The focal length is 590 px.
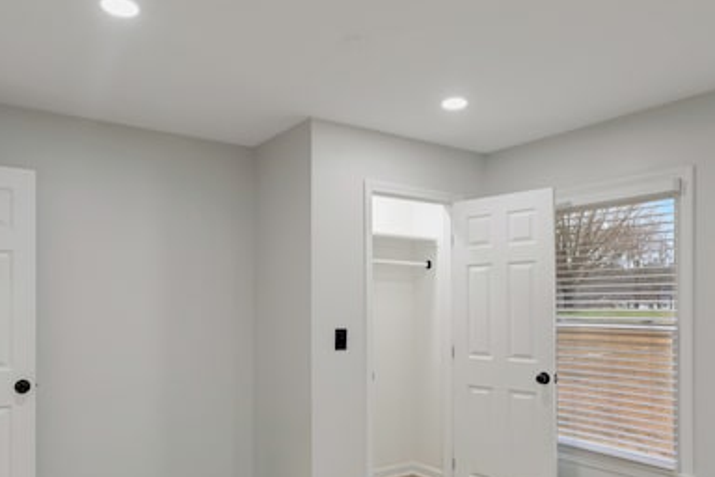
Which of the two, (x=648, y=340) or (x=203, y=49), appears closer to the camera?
(x=203, y=49)

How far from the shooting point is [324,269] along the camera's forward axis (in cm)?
363

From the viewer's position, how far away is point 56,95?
329 centimetres

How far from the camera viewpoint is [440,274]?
4.84 metres

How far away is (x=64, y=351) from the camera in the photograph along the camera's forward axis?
3.46m

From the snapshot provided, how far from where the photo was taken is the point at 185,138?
13.3 feet

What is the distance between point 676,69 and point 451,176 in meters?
1.68

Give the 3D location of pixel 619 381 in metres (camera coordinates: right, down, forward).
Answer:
(1.60, 0.88, 3.55)

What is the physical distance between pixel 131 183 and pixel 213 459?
1926 mm

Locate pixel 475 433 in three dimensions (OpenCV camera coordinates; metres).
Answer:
(0.82, 1.36, 3.99)

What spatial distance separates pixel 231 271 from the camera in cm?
415

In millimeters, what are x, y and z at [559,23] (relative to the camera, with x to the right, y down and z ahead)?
(829, -874, 2508)

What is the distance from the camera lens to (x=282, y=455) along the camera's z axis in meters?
3.74

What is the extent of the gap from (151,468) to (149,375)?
1.97 feet

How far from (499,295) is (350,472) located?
1525 millimetres

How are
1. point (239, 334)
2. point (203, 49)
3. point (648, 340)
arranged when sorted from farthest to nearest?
point (239, 334) → point (648, 340) → point (203, 49)

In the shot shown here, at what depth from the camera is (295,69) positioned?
2.95 m

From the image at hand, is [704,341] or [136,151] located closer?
[704,341]

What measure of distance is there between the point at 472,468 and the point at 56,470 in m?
2.68

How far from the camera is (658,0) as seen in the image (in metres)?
2.34

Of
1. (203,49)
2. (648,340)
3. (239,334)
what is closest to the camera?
(203,49)

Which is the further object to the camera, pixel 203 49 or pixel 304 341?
pixel 304 341

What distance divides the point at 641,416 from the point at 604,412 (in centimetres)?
25
